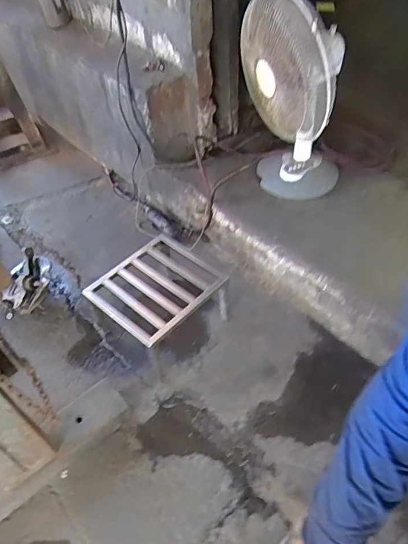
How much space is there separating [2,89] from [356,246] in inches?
71.06

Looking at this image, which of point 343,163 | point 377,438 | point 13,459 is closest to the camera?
point 377,438

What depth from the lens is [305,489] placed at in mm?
1075

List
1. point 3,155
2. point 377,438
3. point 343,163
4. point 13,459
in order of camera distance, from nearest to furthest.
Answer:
point 377,438, point 13,459, point 343,163, point 3,155

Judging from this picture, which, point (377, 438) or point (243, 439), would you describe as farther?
point (243, 439)

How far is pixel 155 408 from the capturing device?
125.8cm

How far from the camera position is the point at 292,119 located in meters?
1.29

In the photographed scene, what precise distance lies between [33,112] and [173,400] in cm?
180.5

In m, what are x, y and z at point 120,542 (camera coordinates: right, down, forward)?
(-0.204, 0.665, 1.019)

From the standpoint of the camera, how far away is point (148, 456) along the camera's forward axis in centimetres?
116.0

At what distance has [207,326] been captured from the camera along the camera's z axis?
4.801 feet

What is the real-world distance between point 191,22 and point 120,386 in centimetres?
119.7

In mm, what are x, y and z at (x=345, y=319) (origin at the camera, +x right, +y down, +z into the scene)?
(437, 147, 1302)

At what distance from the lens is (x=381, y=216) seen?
4.773 feet

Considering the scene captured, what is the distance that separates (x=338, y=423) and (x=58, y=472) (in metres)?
0.80

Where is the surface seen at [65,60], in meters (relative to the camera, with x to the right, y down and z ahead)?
(-0.571, -0.867, 1.830)

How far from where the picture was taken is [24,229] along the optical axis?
6.024ft

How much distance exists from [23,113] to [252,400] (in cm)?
173.9

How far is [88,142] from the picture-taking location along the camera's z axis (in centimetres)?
205.2

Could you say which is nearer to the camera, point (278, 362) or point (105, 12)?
point (278, 362)

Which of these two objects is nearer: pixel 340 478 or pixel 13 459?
pixel 340 478

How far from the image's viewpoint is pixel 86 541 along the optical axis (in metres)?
1.02

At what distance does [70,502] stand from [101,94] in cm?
142.4
